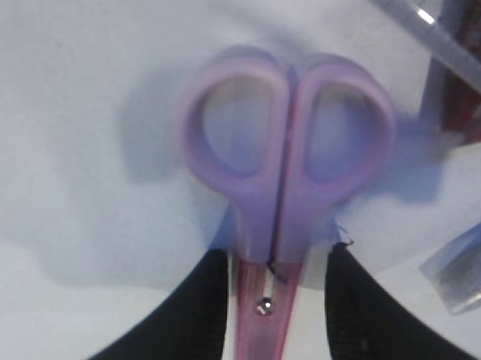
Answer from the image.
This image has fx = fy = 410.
Which way must you shift to be aligned with the ruler @ (x=414, y=4): left or right?
right
Euclidean distance, fingertips → the purple-handled scissors @ (x=278, y=203)?
~2.6 cm
Give the vertical distance between the gripper's pointing direction and the ruler @ (x=414, y=4) in the hand-mounted camera view.
7.4 cm up
